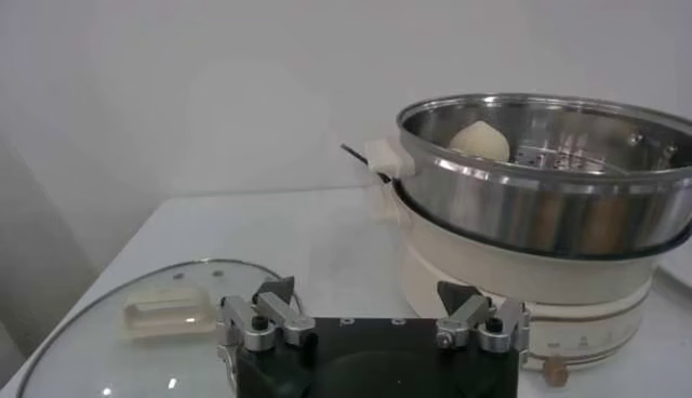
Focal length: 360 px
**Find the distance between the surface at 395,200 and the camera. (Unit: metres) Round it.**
About 0.36 m from the camera.

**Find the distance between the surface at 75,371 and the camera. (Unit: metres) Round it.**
About 0.35 m from the camera.

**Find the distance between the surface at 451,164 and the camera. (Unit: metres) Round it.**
About 0.28 m from the camera.

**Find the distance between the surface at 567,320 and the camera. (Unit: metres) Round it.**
About 0.30 m from the camera.

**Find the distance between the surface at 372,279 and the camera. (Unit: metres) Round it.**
About 0.47 m from the camera.

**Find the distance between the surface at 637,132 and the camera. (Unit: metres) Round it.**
About 0.39 m from the camera.

